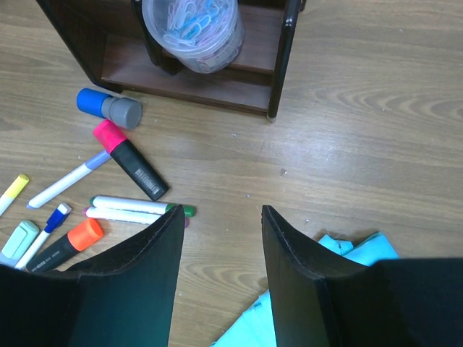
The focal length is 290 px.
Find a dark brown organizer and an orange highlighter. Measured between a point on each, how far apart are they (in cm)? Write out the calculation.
Dark brown organizer: at (105, 34), depth ~ 27.0 cm
Orange highlighter: at (87, 233), depth ~ 32.2 cm
Offset across the image ~ 20.6 cm
Depth offset = 32.2 - 27.0 = 5.2 cm
Total distance = sqrt(offset across the image**2 + depth offset**2) = sqrt(20.6**2 + 5.2**2) = 21.2 cm
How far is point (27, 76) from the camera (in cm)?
33.9
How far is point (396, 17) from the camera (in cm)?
29.0
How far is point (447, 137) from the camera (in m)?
0.290
